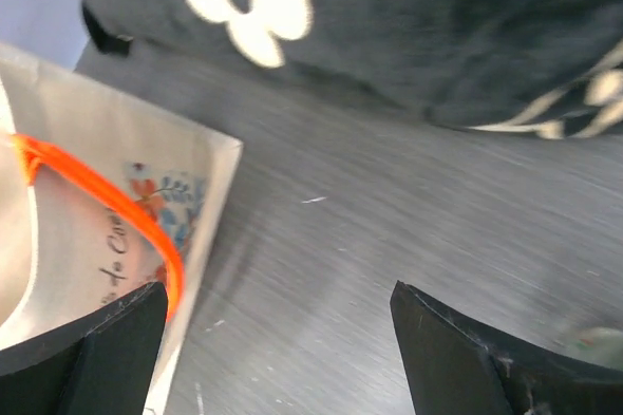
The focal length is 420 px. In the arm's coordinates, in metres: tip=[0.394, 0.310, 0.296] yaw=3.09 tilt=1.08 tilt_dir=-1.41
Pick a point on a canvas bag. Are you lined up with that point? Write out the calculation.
Canvas bag: at (46, 252)
Going straight down, the gripper lands at: (384, 303)
Offset right in the image ≈ -0.167 m
Offset up in the image ≈ 0.027 m
Image right, in the arm's axes = (cos(yaw), sin(yaw)) = (cos(3.09), sin(3.09)) = (-0.999, 0.052)
Image up, in the arm's axes = (-sin(yaw), cos(yaw)) = (-0.052, -0.999)
Move = offset right * image right + offset up * image up = -0.167 * (-0.999, 0.052) + 0.027 * (-0.052, -0.999) = (0.165, -0.036) m
New position = tip + move = (0.394, 0.310) + (0.165, -0.036) = (0.559, 0.274) m
Length of the move = sqrt(0.165^2 + (-0.036)^2) = 0.169 m
Lined up (within 0.02 m)? 0.169 >= 0.02, so no
